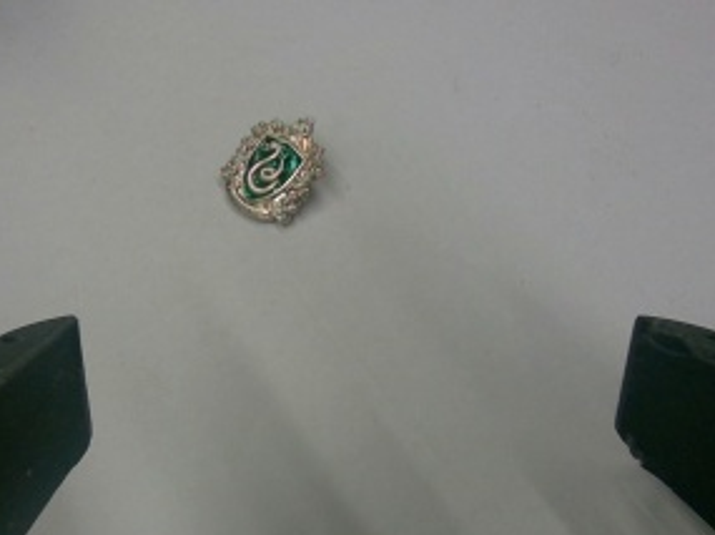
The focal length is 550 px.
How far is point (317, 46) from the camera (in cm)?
22.9
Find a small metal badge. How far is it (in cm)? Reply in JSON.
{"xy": [272, 169], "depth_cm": 18.4}
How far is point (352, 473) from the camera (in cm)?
14.8
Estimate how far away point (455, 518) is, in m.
0.141
